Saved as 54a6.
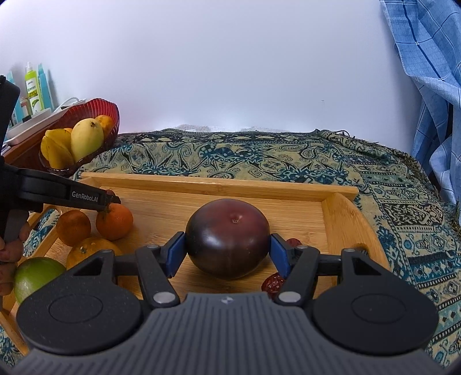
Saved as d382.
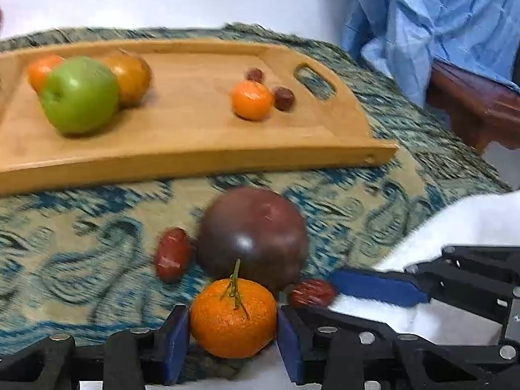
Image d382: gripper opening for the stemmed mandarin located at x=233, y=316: 3.5 centimetres.
